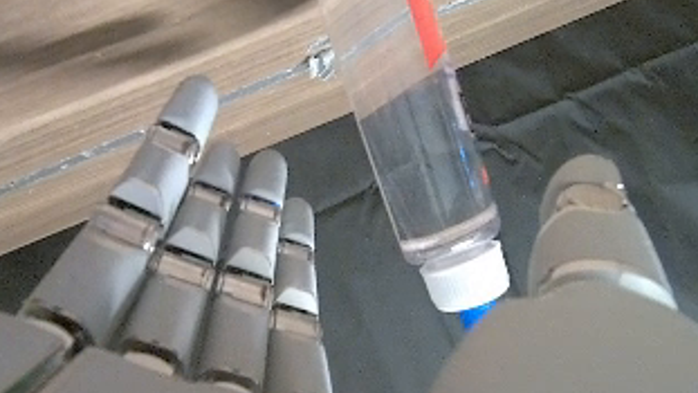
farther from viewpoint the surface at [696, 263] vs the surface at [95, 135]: The surface at [696, 263]
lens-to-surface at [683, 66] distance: 0.66 meters
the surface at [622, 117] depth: 0.64 meters
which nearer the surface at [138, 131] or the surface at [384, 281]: The surface at [138, 131]
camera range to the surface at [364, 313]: 0.58 meters
